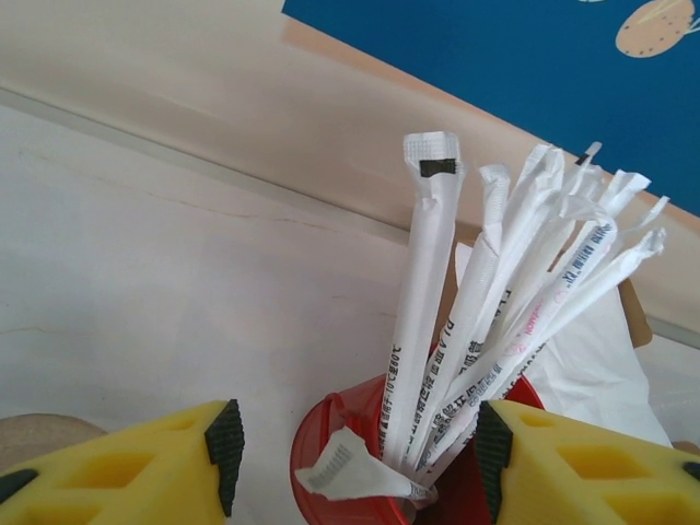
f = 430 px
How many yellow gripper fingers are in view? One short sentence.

There are two yellow gripper fingers in view.

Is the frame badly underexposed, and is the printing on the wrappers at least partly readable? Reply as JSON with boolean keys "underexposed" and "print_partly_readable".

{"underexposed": false, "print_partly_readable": true}

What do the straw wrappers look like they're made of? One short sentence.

They look like thin white paper with printing on it.

How far away from the viewer does the wrapped straws seen at 459,328 sit? (in cm)

16.6 cm

